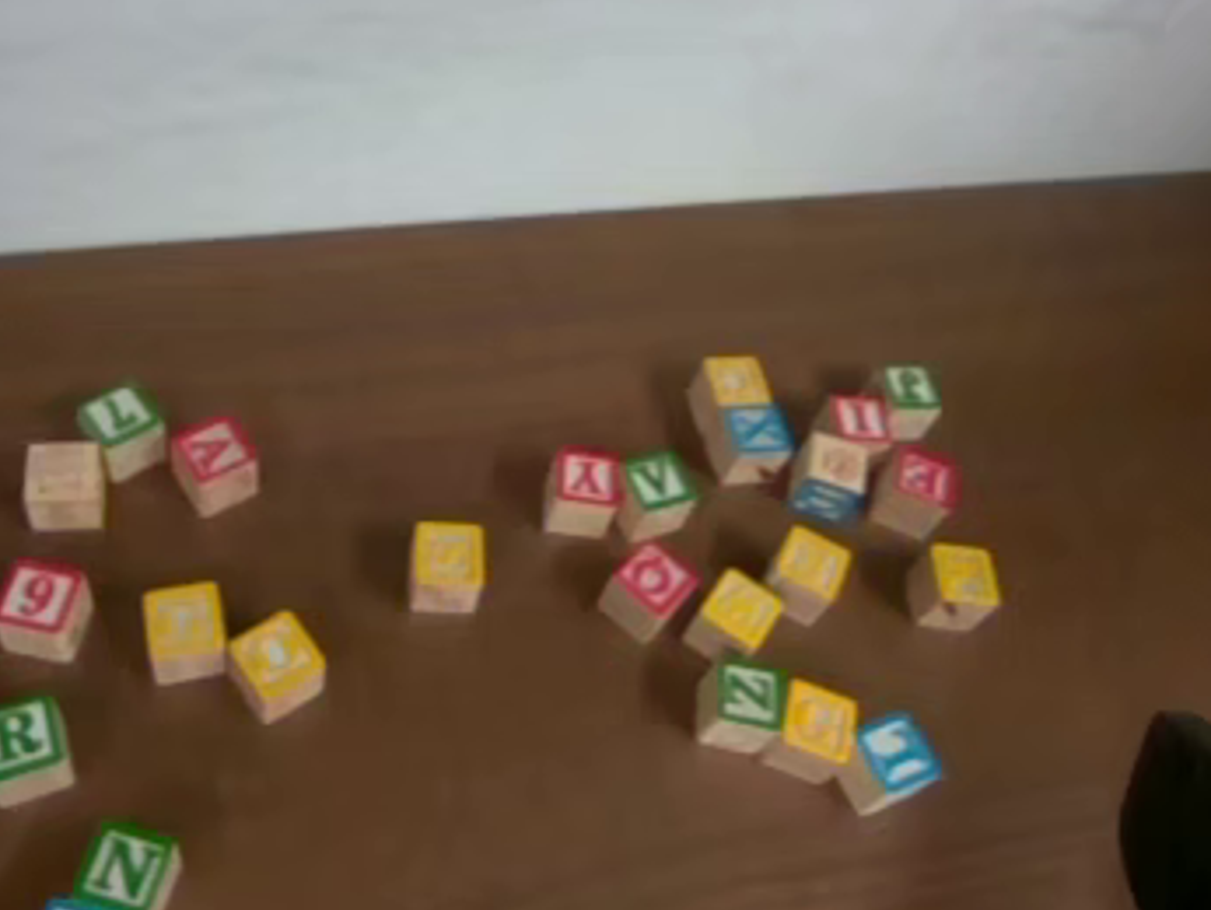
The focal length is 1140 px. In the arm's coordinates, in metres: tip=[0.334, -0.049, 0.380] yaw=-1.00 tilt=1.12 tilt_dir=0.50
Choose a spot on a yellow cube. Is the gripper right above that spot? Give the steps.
Yellow cube: at (187, 631)
Where the gripper would land: below the picture
Offset right in the picture ≈ -0.076 m
Offset up in the picture ≈ 0.184 m
Picture right, in the arm's axes = (cos(yaw), sin(yaw)) = (cos(-1.00), sin(-1.00)) = (0.540, -0.841)
Picture up, in the arm's axes = (-sin(yaw), cos(yaw)) = (0.841, 0.540)
Move = offset right × picture right + offset up × picture up = -0.076 × (0.540, -0.841) + 0.184 × (0.841, 0.540) = (0.114, 0.163) m
Goal = tip + move = (0.334, -0.049) + (0.114, 0.163) = (0.448, 0.114) m
Length of the move = √(0.114² + 0.163²) = 0.199 m
Lined up (within 0.02 m)? 0.199 ≥ 0.02, so no
